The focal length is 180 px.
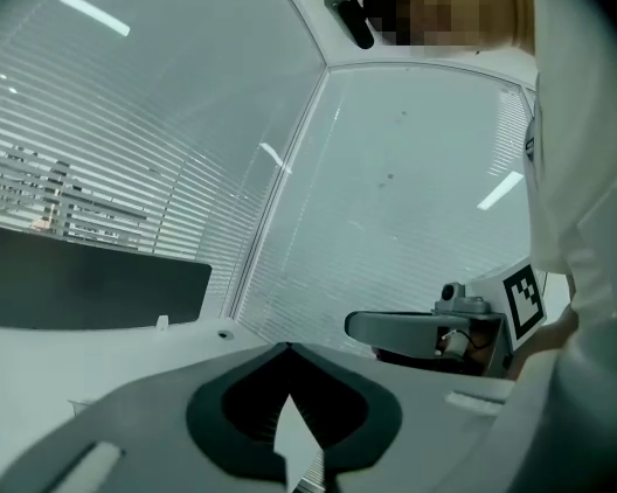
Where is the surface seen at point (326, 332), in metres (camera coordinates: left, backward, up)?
(-0.072, -0.616, -0.320)

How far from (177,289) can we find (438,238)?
0.878 meters

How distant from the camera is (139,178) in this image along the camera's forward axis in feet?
1.079

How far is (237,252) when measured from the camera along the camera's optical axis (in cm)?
69.4

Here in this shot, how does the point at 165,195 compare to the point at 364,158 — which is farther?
the point at 364,158

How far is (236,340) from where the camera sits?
1.889 ft

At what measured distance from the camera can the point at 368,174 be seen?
0.681 m

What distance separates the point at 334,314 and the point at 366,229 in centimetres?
33.7

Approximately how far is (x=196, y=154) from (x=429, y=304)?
0.886 meters

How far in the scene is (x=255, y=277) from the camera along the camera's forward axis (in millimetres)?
777

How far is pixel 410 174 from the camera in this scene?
2.027 feet

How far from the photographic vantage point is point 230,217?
2.060ft

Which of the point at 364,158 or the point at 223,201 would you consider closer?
the point at 223,201

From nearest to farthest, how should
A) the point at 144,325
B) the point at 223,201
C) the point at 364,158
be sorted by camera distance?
the point at 144,325
the point at 223,201
the point at 364,158

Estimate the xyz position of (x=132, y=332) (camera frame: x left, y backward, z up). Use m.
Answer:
(0.501, -0.328, -0.241)

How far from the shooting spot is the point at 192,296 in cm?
50.6

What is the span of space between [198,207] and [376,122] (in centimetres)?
83.0
